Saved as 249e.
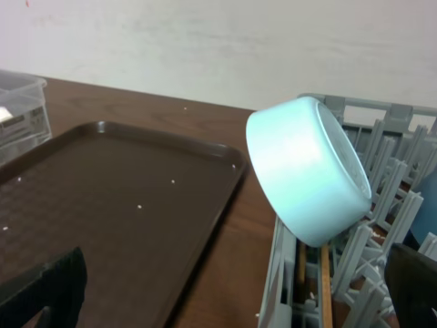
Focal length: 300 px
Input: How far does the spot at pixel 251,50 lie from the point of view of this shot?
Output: ~0.568 m.
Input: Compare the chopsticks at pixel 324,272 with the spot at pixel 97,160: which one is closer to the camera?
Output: The chopsticks at pixel 324,272.
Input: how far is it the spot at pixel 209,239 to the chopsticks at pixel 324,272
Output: ~0.124 m.
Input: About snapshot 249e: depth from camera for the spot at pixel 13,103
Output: ~0.411 m.
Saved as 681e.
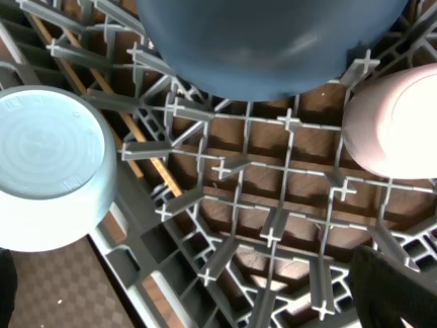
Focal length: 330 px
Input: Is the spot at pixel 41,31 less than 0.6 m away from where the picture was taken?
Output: Yes.
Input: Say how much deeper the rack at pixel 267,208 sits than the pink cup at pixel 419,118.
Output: ~0.128 m.
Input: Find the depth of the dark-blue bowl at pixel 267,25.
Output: ~0.200 m.
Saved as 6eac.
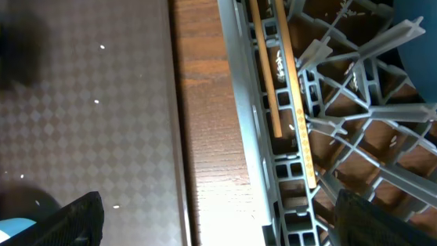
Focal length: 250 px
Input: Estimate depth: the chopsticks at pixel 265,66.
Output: ~0.231 m.
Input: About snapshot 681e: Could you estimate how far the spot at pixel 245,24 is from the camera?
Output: ~0.202 m.
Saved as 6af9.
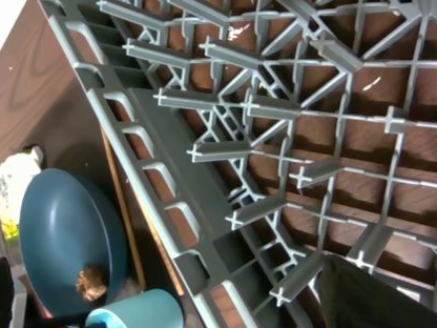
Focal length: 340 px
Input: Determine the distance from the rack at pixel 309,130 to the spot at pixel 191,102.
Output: ~0.099 m.
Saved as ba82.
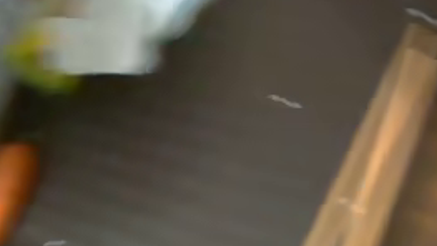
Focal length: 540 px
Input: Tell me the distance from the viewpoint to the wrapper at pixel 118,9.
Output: ~0.398 m.
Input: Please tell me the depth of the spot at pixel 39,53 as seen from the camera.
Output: ~0.414 m.
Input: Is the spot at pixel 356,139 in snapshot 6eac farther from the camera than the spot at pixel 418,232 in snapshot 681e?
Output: No.
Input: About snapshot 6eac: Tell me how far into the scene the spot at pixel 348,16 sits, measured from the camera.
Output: ~0.233 m.
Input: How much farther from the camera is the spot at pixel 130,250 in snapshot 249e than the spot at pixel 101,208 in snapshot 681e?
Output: 0.090 m.
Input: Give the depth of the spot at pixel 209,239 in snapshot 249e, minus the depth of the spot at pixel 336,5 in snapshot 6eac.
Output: 0.091 m.
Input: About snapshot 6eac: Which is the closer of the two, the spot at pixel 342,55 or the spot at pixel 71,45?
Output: The spot at pixel 342,55.
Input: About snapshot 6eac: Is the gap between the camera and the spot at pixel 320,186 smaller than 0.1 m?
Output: No.
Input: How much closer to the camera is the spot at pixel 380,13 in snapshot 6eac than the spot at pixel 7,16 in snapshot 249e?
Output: 0.496 m.
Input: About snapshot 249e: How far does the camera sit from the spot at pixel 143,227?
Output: ~0.335 m.
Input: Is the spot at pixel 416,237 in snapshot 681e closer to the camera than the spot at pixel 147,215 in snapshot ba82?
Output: Yes.
